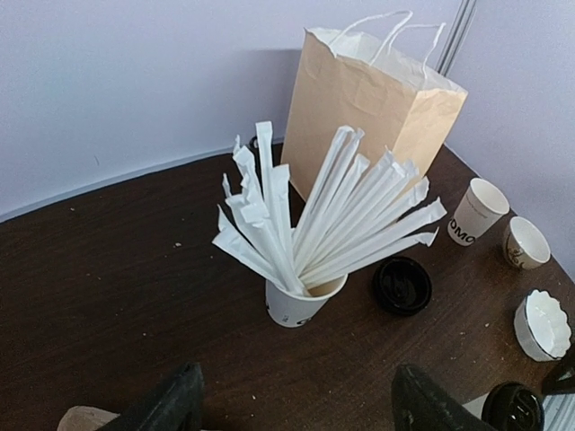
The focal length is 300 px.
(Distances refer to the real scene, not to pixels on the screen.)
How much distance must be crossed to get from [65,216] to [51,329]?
202 mm

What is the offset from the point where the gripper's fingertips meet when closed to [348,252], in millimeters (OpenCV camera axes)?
(51, -25, 201)

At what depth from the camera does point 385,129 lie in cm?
31.0

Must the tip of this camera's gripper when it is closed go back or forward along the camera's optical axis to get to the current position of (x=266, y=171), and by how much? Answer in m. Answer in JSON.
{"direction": "forward", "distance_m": 0.142}

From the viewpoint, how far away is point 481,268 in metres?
0.49

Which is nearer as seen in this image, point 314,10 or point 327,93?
point 327,93

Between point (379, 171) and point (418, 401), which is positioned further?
point (379, 171)

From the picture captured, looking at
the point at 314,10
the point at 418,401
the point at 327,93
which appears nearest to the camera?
the point at 418,401

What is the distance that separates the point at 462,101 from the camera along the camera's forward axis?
1.032ft

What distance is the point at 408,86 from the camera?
267mm

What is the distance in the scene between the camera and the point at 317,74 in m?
0.36

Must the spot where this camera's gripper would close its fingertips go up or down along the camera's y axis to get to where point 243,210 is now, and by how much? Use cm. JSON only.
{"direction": "up", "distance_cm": 6.1}

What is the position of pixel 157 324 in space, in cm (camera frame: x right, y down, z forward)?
(-17.2, 12.5, 33.6)

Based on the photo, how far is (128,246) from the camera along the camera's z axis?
1.308ft

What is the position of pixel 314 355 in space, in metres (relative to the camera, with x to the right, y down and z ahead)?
(0.024, 0.161, 0.350)

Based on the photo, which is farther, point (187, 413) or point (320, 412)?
point (320, 412)

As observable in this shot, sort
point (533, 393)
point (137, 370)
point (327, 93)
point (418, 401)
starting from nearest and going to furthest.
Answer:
1. point (418, 401)
2. point (533, 393)
3. point (137, 370)
4. point (327, 93)

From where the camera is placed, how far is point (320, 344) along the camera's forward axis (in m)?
0.36

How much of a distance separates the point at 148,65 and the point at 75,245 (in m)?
0.30

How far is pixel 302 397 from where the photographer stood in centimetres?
31.3

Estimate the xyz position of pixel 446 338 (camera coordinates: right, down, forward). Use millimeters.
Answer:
(225, 170, 389)

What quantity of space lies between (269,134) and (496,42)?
0.75 metres

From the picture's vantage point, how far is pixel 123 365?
29.3 cm

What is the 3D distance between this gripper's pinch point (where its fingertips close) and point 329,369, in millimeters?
280

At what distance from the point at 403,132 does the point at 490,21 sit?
2.134 feet

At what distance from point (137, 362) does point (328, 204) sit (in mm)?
287

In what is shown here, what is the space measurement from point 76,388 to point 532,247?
80.8cm
